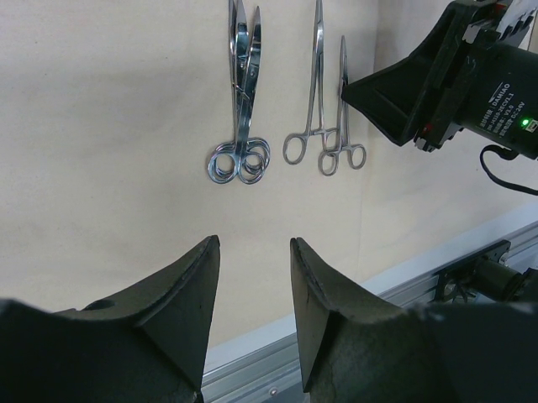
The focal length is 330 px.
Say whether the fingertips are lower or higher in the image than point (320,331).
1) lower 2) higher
2)
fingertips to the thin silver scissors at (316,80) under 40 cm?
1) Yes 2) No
1)
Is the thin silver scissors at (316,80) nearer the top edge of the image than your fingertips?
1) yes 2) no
1)
